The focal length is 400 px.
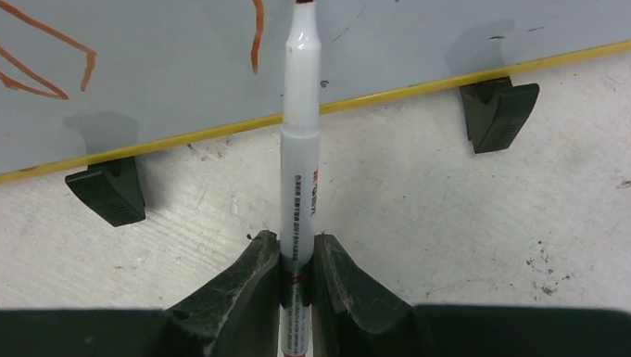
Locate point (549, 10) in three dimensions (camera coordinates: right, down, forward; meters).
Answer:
(0.065, -0.047, 0.115)

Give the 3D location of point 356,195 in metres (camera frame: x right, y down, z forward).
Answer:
(0.016, 0.007, 0.164)

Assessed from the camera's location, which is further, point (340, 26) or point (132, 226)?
point (132, 226)

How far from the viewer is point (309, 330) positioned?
132mm

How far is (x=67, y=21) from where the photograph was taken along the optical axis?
0.08 metres

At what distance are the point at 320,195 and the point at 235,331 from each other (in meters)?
0.11

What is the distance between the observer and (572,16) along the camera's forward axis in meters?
0.12

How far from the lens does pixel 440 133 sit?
6.39 inches

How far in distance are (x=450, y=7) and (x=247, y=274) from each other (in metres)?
0.09

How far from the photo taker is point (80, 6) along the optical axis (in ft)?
0.27

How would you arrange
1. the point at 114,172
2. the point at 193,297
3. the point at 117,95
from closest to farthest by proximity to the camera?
the point at 193,297 → the point at 117,95 → the point at 114,172

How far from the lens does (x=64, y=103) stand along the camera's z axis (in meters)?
0.11

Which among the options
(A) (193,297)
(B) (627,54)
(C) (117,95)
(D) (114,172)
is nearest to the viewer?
(A) (193,297)

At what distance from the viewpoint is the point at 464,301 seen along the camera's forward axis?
0.17 m

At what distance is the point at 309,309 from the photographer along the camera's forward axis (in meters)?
0.13

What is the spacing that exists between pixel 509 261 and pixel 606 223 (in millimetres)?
42

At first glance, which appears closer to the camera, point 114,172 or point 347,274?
point 347,274

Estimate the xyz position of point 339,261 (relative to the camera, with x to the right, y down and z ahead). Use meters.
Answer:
(0.006, 0.022, 0.107)

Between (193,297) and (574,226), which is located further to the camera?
(574,226)

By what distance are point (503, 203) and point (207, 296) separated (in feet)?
0.43

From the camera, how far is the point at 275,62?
0.11 meters

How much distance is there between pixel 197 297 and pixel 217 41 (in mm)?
60

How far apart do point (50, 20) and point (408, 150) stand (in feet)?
0.41
